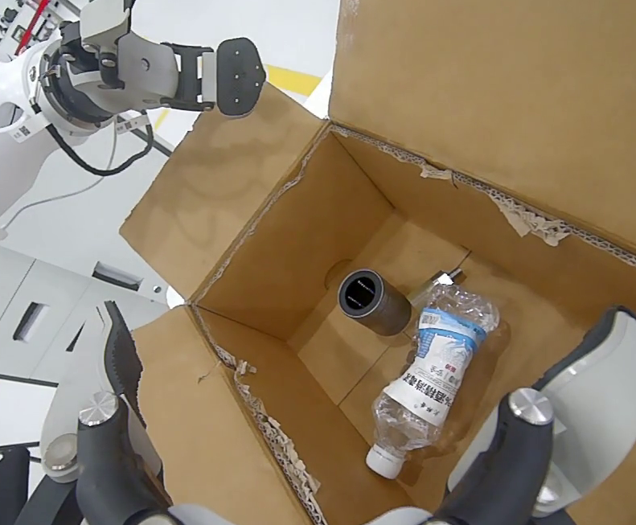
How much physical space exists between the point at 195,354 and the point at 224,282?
0.304 ft

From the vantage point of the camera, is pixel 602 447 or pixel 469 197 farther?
pixel 469 197

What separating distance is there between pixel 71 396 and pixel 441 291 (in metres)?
0.312

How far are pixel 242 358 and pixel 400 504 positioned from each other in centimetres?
17.5

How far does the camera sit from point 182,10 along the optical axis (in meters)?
3.144

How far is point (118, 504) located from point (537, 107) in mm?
243

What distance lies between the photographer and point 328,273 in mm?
485

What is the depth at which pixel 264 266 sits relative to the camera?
43.0 centimetres

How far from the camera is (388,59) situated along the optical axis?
290 mm

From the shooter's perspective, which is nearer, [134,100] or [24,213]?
[134,100]

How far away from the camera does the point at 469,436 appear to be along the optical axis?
348 mm

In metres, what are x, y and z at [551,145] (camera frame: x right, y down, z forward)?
(0.125, -0.061, 0.211)

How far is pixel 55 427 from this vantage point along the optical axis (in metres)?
0.084

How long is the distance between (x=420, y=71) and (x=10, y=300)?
927 mm

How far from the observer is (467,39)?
231 millimetres

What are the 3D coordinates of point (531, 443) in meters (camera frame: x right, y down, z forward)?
(0.037, 0.032, 0.069)

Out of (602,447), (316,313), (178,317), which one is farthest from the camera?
(316,313)

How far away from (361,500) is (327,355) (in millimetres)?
190

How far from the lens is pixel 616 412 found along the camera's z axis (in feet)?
0.241

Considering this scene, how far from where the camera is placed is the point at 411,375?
331 millimetres

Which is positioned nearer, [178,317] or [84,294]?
[178,317]

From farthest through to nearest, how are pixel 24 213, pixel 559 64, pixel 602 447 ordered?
pixel 24 213 → pixel 559 64 → pixel 602 447

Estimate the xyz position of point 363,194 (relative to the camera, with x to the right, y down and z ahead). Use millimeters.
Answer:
(53, -72, 455)
